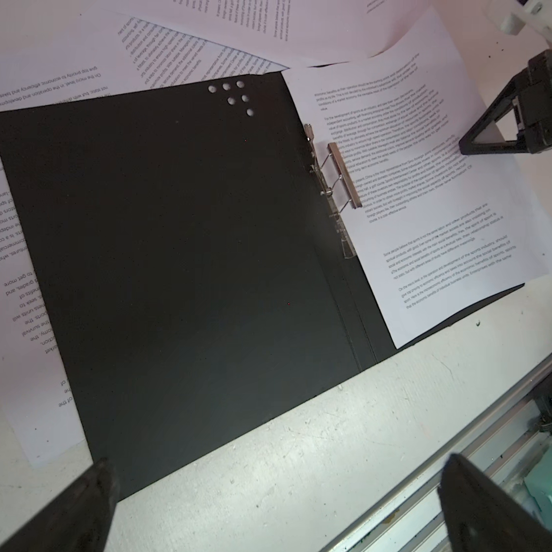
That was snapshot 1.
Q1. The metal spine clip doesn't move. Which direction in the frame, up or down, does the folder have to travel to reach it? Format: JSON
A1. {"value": "up"}

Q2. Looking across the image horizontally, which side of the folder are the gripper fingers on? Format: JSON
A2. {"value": "right"}

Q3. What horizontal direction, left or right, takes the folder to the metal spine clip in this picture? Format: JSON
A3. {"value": "right"}

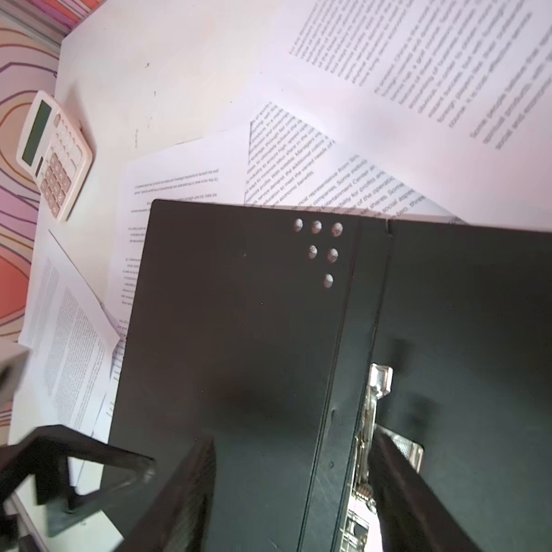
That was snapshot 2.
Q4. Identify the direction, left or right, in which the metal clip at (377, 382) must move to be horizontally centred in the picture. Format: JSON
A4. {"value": "left"}

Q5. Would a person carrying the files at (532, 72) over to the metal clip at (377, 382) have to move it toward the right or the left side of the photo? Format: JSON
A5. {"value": "left"}

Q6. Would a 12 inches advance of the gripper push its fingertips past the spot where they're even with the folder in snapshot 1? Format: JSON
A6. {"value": true}

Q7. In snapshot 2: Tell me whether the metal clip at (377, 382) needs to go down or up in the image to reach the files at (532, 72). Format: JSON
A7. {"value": "up"}

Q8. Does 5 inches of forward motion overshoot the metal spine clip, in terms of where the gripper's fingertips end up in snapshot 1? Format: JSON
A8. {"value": false}

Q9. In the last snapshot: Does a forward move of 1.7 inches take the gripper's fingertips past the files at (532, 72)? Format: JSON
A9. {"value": false}

